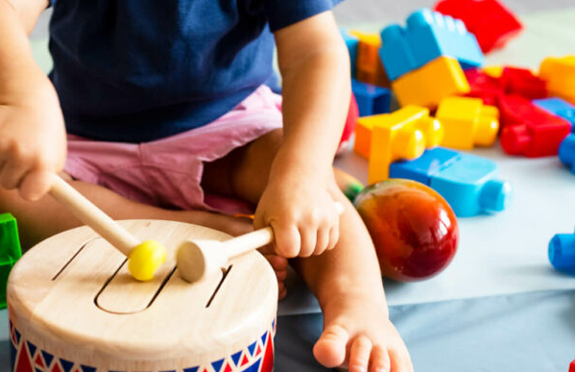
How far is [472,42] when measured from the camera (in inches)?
52.3

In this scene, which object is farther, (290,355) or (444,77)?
(444,77)

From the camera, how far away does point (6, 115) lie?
0.57m

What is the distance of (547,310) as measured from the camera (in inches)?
30.9

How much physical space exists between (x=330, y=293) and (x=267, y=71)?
0.32 metres

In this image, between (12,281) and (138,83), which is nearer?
(12,281)

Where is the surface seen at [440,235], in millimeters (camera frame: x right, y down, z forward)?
(137, 44, 783)

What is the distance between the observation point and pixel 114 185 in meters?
0.90

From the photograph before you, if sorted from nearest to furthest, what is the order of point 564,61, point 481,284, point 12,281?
point 12,281 → point 481,284 → point 564,61

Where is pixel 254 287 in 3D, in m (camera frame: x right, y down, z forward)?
(-0.02, 0.07, 0.61)

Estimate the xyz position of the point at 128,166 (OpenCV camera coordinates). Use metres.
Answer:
(-0.16, -0.02, 0.89)

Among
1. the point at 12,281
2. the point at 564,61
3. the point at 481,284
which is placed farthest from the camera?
the point at 564,61

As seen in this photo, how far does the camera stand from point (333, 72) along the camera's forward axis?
0.79 meters

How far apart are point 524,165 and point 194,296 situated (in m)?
0.66

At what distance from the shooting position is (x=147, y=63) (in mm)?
851

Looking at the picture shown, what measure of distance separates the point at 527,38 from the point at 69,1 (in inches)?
39.4

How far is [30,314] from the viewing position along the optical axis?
1.84 feet

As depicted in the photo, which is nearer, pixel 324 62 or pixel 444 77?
pixel 324 62

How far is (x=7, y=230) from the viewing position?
750 millimetres

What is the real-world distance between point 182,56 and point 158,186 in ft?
0.45

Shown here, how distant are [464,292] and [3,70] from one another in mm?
457

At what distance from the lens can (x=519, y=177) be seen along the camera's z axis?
1.09m

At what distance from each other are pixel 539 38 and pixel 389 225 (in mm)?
944
